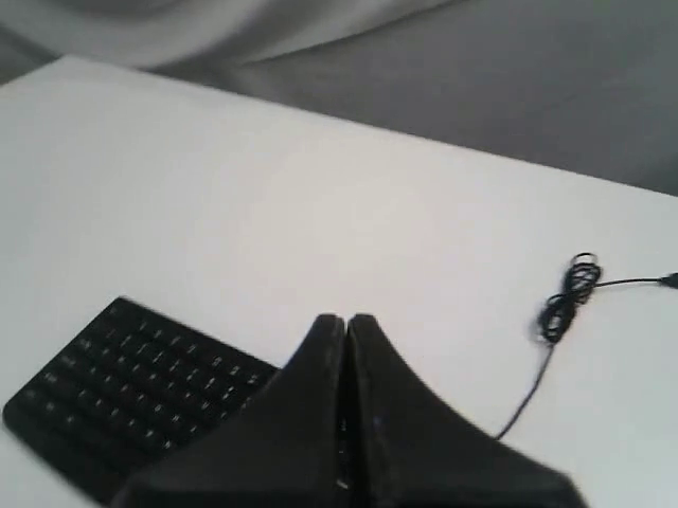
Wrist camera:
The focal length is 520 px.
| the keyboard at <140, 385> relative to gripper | 16.0 cm left, 19.2 cm down, 25.8 cm forward |
